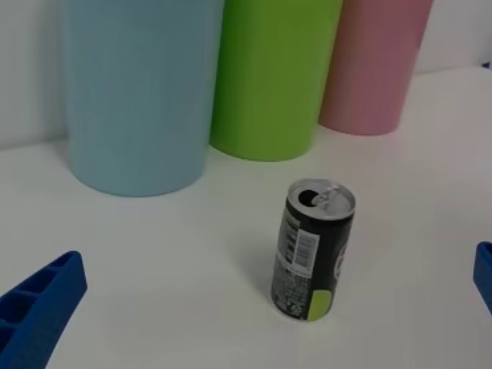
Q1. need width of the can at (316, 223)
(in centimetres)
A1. 5.0

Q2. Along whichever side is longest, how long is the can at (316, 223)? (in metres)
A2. 0.112

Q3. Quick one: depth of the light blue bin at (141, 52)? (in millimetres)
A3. 467

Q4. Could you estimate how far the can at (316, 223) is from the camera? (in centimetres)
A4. 37.5

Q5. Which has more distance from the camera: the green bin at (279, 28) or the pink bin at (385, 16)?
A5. pink bin

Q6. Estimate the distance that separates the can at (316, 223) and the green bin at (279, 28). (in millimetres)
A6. 254

